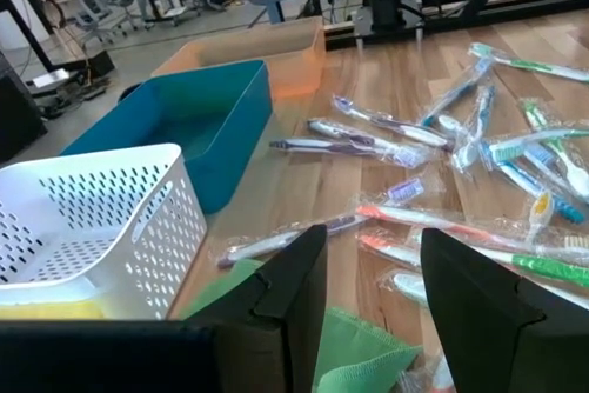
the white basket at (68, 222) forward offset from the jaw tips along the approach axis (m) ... 0.247
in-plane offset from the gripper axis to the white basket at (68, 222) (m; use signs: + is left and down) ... +0.286, +0.111
